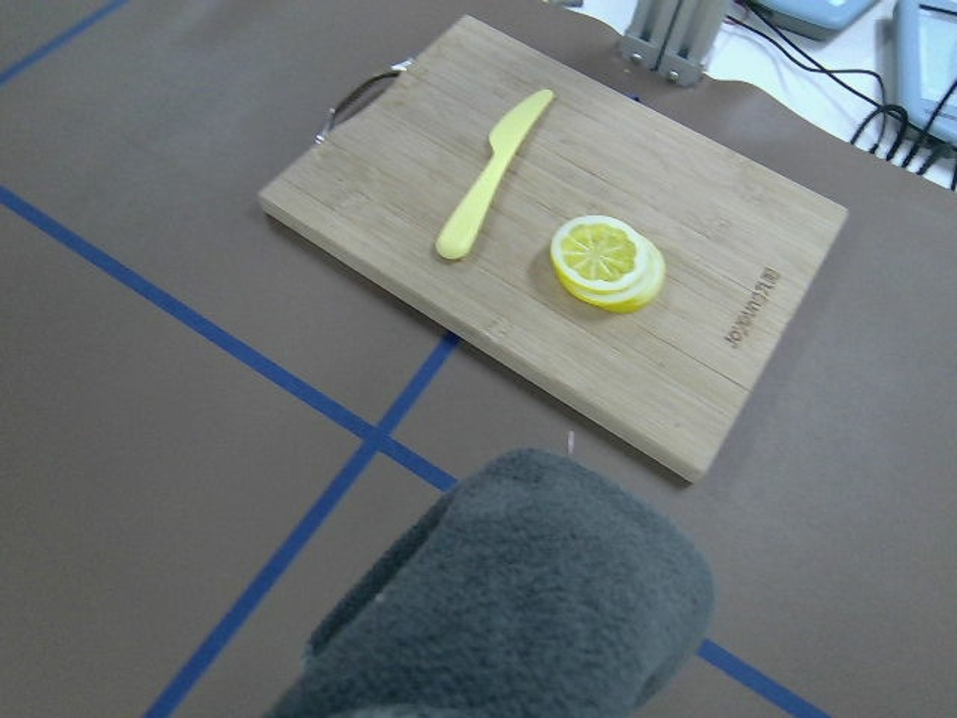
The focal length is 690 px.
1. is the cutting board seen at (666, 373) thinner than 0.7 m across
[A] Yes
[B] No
A
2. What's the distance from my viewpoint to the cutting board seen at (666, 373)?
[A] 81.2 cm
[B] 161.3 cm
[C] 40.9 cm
C
